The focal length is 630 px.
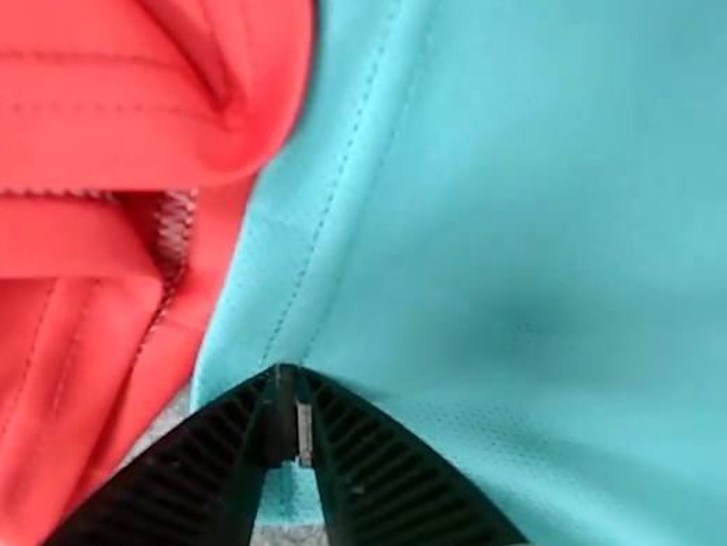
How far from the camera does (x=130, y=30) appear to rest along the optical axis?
8.2 centimetres

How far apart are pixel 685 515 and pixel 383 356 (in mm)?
73

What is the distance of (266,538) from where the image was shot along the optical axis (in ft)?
0.455

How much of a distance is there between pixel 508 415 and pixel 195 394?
62 millimetres

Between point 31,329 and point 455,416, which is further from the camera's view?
point 455,416

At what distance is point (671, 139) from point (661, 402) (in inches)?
2.05

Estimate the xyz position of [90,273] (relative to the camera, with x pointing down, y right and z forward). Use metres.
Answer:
(0.000, -0.038, 0.087)

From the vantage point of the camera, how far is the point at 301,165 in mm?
100

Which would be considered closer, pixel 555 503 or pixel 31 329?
pixel 31 329

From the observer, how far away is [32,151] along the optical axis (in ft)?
0.265

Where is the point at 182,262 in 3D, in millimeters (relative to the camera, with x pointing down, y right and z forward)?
(-2, -30, 104)

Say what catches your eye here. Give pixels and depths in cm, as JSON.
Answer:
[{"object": "red shirt", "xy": [58, 163], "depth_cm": 8.2}, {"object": "teal shirt", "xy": [545, 191], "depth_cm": 11.0}]

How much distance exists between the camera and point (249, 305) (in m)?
0.111

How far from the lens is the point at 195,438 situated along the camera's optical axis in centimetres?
9.9

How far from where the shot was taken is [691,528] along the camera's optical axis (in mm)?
139

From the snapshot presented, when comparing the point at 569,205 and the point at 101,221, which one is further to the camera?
the point at 569,205

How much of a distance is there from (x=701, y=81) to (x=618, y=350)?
0.162 ft

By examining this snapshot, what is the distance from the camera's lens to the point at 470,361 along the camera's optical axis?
0.125 metres
